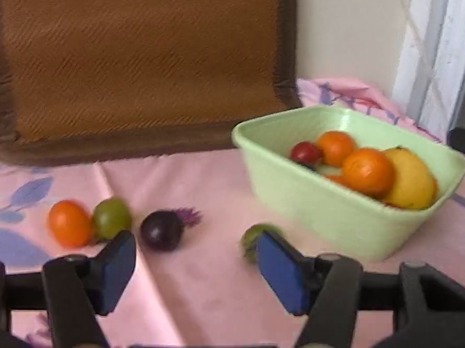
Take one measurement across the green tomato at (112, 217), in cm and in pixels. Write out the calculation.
Real size ≈ 2.6 cm
Opposite edges: (94, 226), (129, 209)
Size in the image = √((129 - 94)² + (226 - 209)²) = 39 px
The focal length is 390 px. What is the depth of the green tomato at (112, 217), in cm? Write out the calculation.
Depth = focal length · real size / size in the image = 390 · 2.6 / 39 = 26.0 cm
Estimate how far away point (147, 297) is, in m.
0.207
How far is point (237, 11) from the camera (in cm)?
44.4
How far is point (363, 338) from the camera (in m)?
0.187
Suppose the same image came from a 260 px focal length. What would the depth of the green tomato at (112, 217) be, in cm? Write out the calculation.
Depth = focal length · real size / size in the image = 260 · 2.6 / 39 = 17.3 cm
